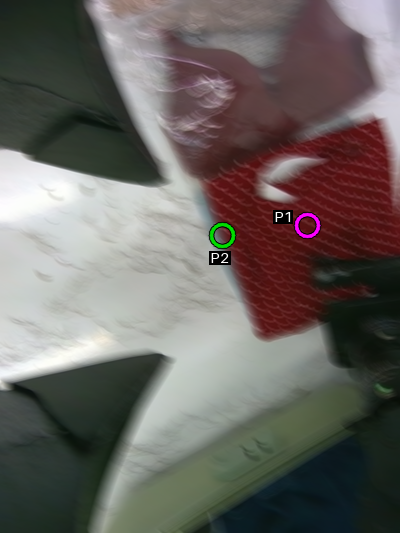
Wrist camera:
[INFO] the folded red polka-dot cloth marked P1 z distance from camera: 0.37 meters
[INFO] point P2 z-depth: 0.37 meters
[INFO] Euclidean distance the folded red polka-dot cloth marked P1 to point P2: 0.10 meters
